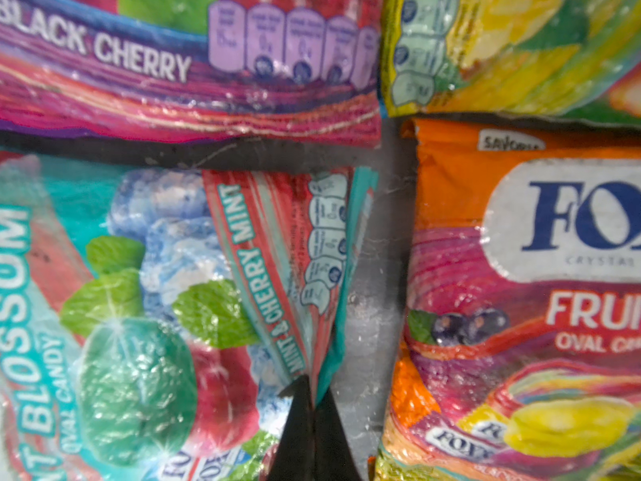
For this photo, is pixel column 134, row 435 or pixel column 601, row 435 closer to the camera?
pixel column 134, row 435
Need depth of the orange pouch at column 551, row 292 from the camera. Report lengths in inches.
3.4
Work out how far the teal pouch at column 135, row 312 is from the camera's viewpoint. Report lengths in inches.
2.7
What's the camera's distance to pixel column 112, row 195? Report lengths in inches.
2.7
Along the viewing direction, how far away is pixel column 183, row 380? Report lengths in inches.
3.0
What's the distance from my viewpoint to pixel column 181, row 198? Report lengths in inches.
2.7
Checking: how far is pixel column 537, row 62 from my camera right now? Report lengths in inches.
2.6
